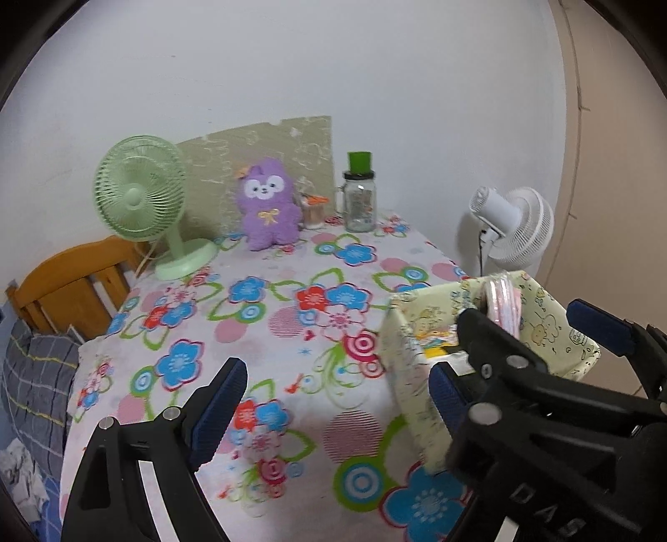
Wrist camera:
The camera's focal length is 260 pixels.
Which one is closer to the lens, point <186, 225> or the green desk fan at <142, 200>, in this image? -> green desk fan at <142, 200>
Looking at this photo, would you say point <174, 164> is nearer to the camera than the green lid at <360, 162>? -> Yes
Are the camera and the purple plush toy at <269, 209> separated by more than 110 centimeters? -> No
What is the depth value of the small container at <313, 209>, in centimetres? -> 60.1
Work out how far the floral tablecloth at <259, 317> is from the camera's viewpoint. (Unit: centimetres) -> 38.0
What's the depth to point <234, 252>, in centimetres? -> 56.8
